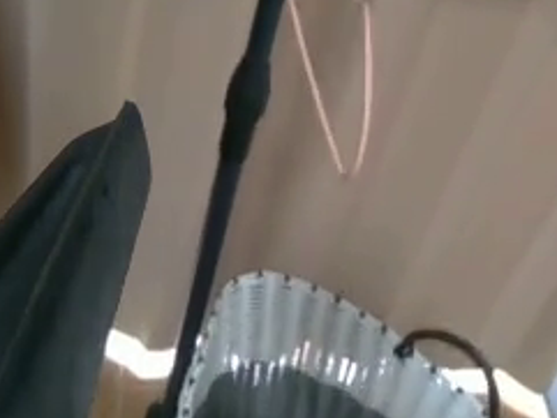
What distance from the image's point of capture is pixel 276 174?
1.032m

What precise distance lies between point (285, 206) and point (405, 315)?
33.8 cm

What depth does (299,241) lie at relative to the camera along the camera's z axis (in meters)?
1.129

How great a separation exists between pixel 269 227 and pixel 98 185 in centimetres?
98.7

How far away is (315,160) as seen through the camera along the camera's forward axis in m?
1.016

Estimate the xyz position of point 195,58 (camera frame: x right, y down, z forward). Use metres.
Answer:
(-0.094, -0.177, 0.889)

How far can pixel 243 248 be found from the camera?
1.139 meters

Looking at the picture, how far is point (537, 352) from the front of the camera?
1354 millimetres

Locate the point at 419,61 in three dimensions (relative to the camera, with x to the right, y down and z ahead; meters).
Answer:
(0.177, -0.183, 0.904)

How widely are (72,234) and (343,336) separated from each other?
802 mm

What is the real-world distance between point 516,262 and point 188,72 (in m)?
0.612

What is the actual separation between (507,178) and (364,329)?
1.108ft

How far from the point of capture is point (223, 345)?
3.060ft

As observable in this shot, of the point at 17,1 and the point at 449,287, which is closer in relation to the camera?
the point at 17,1

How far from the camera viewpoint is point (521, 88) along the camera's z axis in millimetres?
937

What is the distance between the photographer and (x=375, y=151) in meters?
1.009

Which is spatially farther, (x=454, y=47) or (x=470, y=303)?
(x=470, y=303)

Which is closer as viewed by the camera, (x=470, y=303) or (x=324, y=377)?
(x=324, y=377)

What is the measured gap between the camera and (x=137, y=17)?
2.774ft

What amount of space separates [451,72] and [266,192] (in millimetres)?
309

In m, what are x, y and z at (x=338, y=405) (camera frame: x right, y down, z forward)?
(0.082, 0.253, 0.972)
